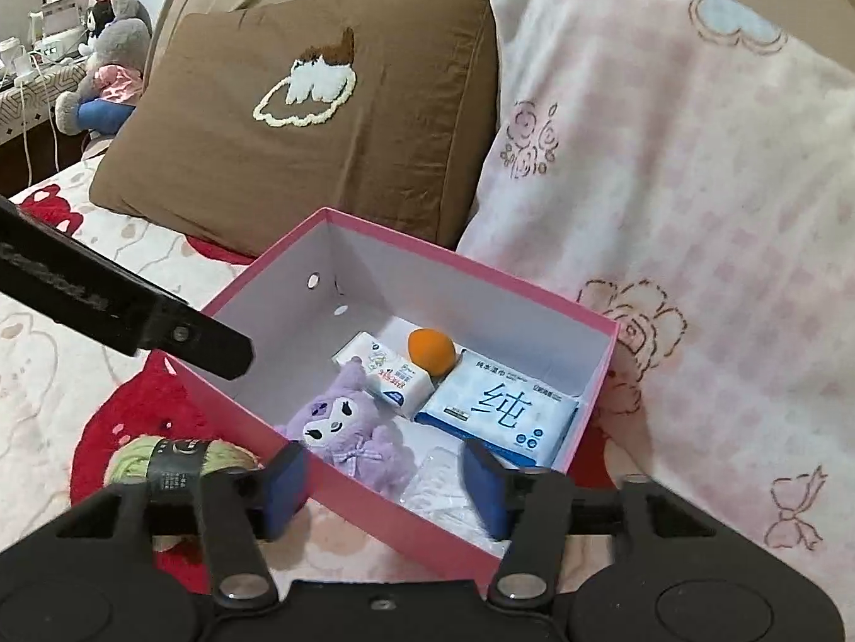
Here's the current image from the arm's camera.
Input: If the image is revealed gradually from the bottom up, which of the purple plush at (339,424) or the plush toy at (105,97) appears last?
Output: the plush toy
Input: Packing a shelf left to right in the order shown in the photo, does the purple plush at (339,424) go in after or before the plush toy at (105,97)?
Output: after
